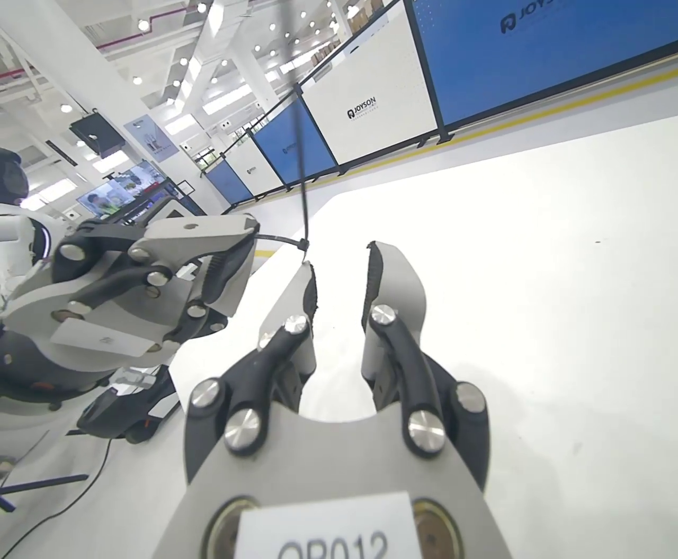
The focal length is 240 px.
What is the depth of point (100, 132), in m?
3.63
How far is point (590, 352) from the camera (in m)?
0.17
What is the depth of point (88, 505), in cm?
119.9
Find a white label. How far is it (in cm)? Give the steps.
Pixel: (375, 526)
Endpoints: (239, 525), (414, 525)
Size in the image = 414 - 239 = 175 px
Actual size ~ 3.2 cm
Distance from the camera = focal length * actual size / size in the image = 240 * 3.2 / 175 = 4.4 cm
